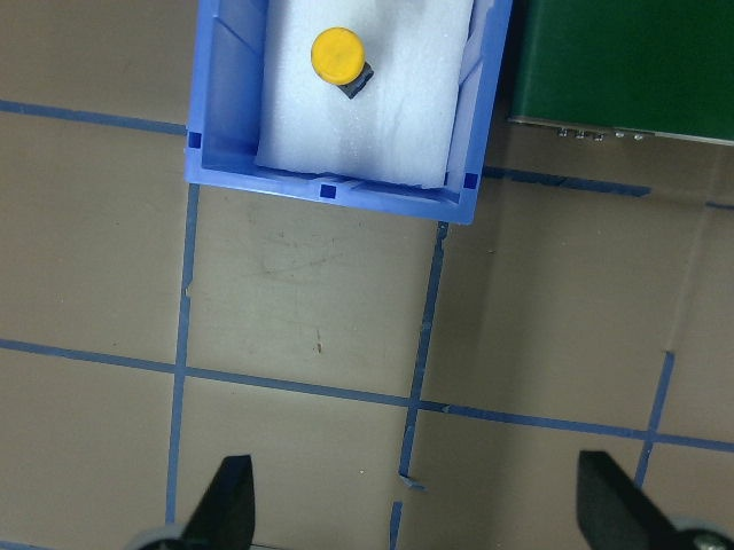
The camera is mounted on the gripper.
Operator: From the viewpoint of someone looking back toward the camera, is the blue bin at pixel (231, 33) on their right or left?
Robot: right
Operator: Is the horizontal gap from the blue bin at pixel (231, 33) to the left edge bigger than half the image width?
Robot: no
